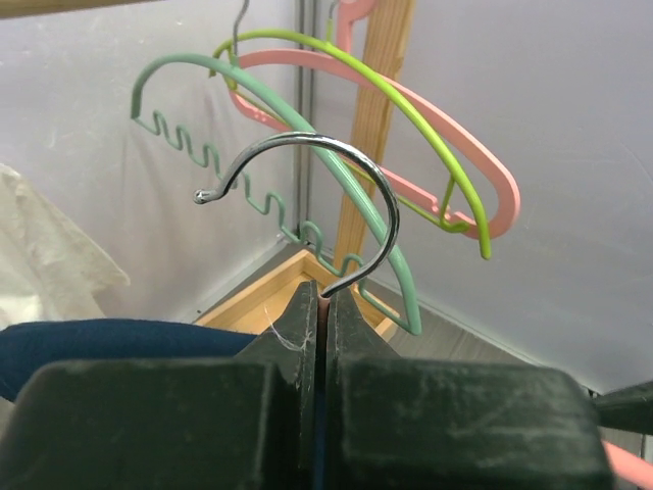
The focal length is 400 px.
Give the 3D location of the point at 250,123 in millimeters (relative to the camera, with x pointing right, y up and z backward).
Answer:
(-127, 207, -669)

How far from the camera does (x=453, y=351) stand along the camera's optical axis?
27.76 inches

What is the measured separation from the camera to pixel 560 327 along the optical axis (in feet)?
2.26

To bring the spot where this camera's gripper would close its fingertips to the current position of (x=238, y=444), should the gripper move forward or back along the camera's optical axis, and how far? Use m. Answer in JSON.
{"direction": "back", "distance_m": 0.117}

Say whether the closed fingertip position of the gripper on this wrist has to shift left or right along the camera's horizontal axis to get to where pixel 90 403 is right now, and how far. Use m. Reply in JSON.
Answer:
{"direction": "left", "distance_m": 0.017}

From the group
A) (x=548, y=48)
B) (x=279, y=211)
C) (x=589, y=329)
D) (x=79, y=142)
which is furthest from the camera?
(x=279, y=211)

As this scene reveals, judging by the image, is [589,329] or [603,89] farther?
[589,329]

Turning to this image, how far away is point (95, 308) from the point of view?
0.48m

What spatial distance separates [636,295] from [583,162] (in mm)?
224

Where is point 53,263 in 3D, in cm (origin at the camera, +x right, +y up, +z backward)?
(-27.1, -1.7, -39.4)

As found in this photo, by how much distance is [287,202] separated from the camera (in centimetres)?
87.1

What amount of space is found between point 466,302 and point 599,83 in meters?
0.43

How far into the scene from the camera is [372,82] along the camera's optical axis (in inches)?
13.48

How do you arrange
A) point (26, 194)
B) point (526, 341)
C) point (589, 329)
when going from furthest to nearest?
1. point (526, 341)
2. point (589, 329)
3. point (26, 194)

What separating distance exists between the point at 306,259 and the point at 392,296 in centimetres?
18.4

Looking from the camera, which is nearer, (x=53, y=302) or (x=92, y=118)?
(x=53, y=302)

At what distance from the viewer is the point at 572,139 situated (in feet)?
1.75

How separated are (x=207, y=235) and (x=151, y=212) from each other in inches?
5.32

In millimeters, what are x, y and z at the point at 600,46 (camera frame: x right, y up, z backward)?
(325, 238, -469)

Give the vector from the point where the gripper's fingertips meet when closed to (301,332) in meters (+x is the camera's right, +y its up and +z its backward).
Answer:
(-0.004, -0.004, 0.054)

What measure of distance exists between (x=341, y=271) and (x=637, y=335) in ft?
1.57

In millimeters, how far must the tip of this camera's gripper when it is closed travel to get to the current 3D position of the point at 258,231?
695

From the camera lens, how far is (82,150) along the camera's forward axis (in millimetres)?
459

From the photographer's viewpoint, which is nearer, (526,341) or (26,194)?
(26,194)

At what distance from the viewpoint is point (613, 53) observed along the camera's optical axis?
0.47 metres

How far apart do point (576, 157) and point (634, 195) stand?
87 millimetres

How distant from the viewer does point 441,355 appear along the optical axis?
0.70m
